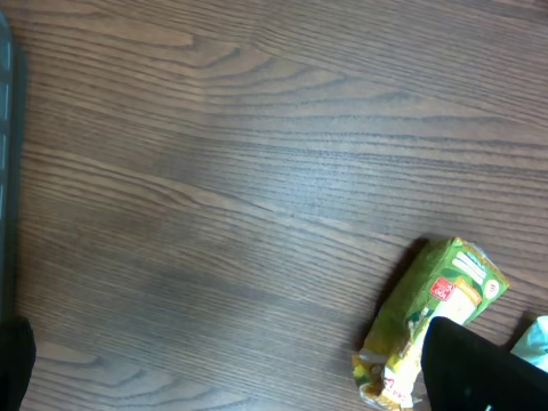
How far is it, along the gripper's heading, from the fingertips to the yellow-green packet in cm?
13.9 centimetres
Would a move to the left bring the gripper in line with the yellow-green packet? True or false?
false
